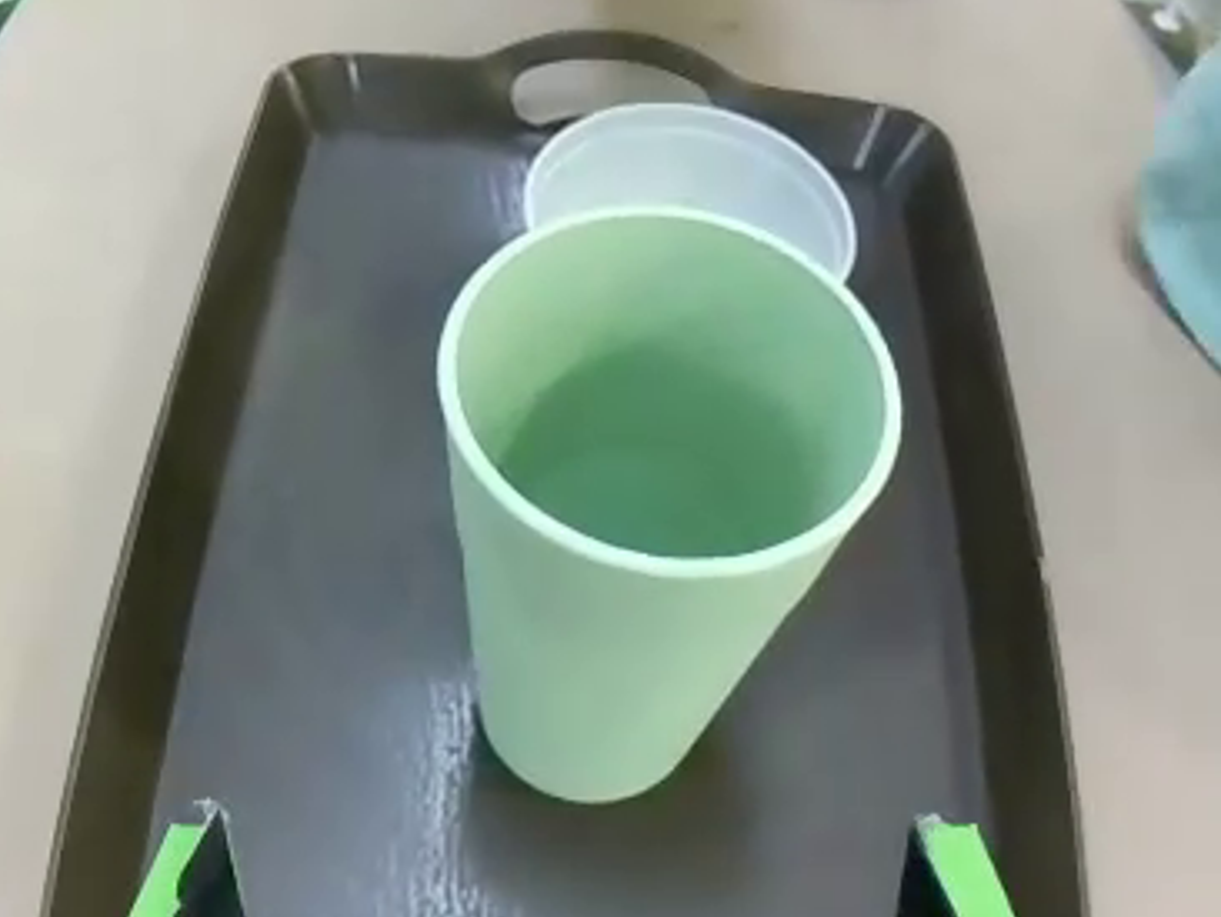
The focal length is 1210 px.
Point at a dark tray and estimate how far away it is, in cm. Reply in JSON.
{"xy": [425, 895], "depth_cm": 32.4}
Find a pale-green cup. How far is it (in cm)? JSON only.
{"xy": [668, 395], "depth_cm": 28.1}
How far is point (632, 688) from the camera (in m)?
0.250
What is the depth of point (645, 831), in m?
0.339
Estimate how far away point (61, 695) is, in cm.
35.2
